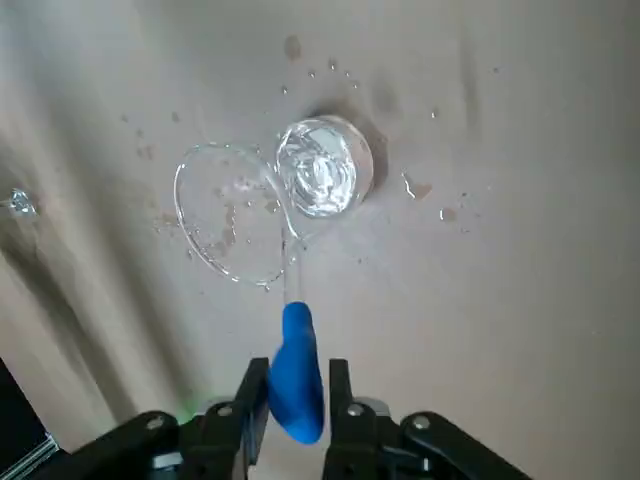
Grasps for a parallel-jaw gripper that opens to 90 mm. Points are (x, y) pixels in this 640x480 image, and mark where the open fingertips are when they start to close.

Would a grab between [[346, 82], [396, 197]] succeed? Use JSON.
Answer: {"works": false, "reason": "slips"}

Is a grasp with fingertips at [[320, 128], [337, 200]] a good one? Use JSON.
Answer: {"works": false, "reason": "too_narrow"}

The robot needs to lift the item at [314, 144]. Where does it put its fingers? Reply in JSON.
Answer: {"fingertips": [[296, 114], [345, 216]]}

